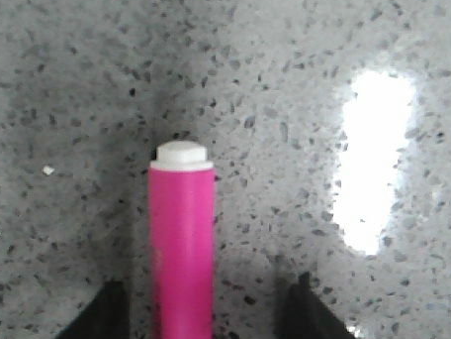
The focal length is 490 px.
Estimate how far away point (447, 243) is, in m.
0.13
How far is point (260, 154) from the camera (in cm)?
12.7
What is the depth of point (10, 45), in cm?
12.8
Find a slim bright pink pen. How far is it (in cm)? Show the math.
Pixel: (182, 171)
Endpoints: (154, 288), (212, 288)
Span in the image = 212 - 154 = 58 px
True span ~ 1.4 cm
Depth = focal length * true span / span in the image = 490 * 1.4 / 58 = 11.8 cm
